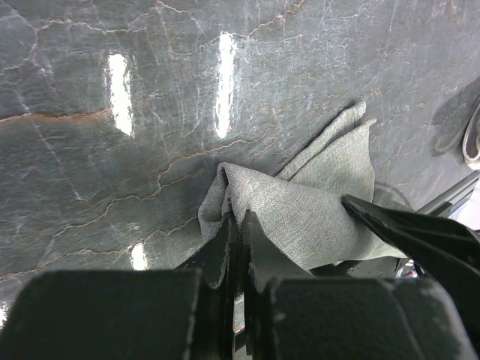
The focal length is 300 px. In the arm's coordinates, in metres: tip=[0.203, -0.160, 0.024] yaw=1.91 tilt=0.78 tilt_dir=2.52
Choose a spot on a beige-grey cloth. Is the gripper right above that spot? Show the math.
Beige-grey cloth: at (302, 215)
Going straight down, the gripper lands at: (225, 207)
Error right in the image ≈ 0.044 m
Error up in the image ≈ -0.016 m
Image right, in the arm's axes = (cos(yaw), sin(yaw)) = (cos(1.91), sin(1.91)) = (-0.333, 0.943)
Image up, in the arm's axes = (-sin(yaw), cos(yaw)) = (-0.943, -0.333)
Move = error right × image right + error up × image up = 0.044 × (-0.333, 0.943) + (-0.016) × (-0.943, -0.333) = (0.000, 0.047) m
Goal = tip + move = (0.203, -0.160) + (0.000, 0.047) = (0.203, -0.113) m
Length of the move = √(0.000² + 0.047²) = 0.047 m
Lined up (within 0.02 m)? 0.047 ≥ 0.02, so no
